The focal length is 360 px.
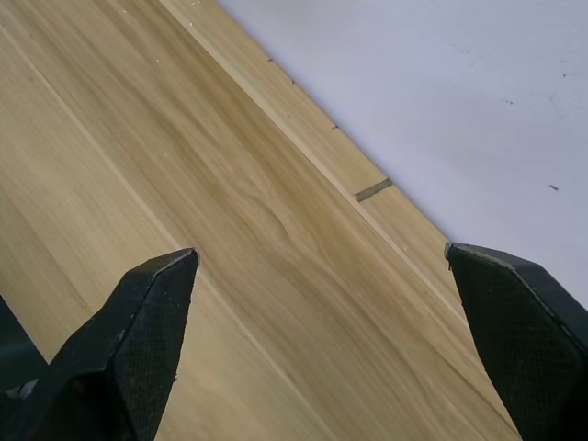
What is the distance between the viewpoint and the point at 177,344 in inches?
3.30

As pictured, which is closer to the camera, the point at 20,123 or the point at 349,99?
the point at 20,123

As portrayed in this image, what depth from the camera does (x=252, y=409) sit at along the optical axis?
0.698ft

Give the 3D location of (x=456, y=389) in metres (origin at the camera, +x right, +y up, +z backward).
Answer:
(0.114, -0.118, -0.252)

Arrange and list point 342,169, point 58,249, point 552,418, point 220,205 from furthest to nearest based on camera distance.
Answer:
point 342,169 → point 220,205 → point 58,249 → point 552,418

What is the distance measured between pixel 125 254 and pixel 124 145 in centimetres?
8.5

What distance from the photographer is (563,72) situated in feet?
0.716

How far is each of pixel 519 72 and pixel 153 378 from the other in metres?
0.275

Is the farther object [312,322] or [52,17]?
[52,17]

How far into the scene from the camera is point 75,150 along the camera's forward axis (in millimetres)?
251

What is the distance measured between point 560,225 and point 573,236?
0.012m

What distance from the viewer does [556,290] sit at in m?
0.069

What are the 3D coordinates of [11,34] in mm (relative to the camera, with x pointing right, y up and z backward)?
(-223, 147, -277)

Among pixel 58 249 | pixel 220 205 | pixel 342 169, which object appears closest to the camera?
pixel 58 249

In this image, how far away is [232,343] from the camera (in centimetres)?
22.5

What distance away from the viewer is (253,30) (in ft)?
1.246

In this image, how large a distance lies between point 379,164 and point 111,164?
0.743 feet

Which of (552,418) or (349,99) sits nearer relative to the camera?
(552,418)

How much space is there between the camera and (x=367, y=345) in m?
0.247

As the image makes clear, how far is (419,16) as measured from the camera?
260mm

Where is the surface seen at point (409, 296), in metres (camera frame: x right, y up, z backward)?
(0.087, -0.057, -0.273)

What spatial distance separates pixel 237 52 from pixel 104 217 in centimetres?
19.9

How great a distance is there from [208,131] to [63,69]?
0.399 feet
